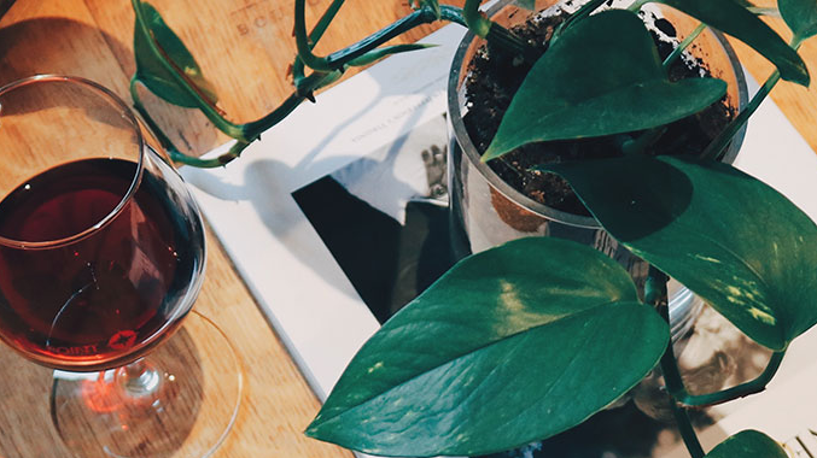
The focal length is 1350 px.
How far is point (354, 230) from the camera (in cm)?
56.4
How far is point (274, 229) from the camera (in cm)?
56.1
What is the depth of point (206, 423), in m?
0.544
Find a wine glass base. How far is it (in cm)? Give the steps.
Pixel: (155, 406)
Edge pixels: (65, 445), (243, 367)
Size in the image = √((243 - 65)² + (445 - 367)²) = 194 px
True size ≈ 7.9 cm
Depth = focal length × true size / size in the image = 1350 × 7.9 / 194 = 55.0 cm
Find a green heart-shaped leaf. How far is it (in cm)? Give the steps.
Pixel: (497, 357)
Edge pixels: (309, 430), (637, 299)
Size in the image = √((637 - 309)² + (430 - 299)²) = 353 px
True size ≈ 9.7 cm
Depth = focal length × true size / size in the image = 1350 × 9.7 / 353 = 37.1 cm
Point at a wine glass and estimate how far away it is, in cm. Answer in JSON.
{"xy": [94, 272], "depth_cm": 46.6}
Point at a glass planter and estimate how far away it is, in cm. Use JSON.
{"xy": [519, 210], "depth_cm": 47.3}
